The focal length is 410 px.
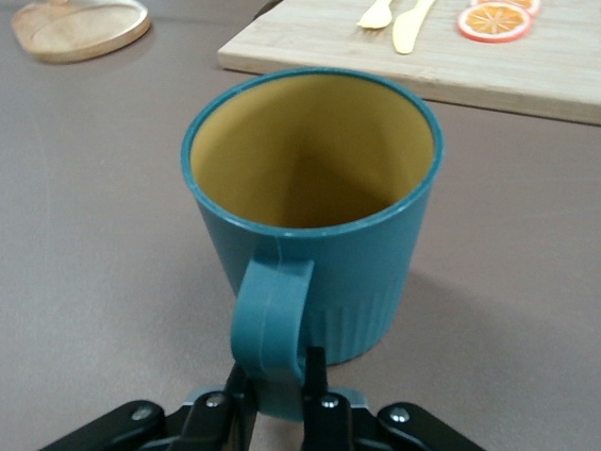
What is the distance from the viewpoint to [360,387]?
17.1 cm

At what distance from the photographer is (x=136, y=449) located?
4.07 inches

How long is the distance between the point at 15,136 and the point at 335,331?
0.331m

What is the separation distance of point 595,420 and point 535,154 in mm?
163

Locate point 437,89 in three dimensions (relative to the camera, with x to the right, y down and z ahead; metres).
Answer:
(0.102, -0.100, 0.304)

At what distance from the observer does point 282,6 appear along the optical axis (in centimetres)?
42.5

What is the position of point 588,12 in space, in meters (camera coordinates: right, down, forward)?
(0.248, -0.183, 0.350)

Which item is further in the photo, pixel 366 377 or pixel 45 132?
pixel 45 132

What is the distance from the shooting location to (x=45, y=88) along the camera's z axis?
15.47 inches

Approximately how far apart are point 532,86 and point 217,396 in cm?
28.6

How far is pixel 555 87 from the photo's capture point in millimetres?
279

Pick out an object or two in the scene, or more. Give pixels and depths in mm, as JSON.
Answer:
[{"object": "cup", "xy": [315, 206], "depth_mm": 195}]

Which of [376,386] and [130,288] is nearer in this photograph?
[376,386]

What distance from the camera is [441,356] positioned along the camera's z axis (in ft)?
0.577

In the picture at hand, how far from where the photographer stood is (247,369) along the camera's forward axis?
0.383ft

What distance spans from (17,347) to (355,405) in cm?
17.3

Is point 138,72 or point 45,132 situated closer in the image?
point 45,132

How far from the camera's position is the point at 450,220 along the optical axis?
0.747 feet
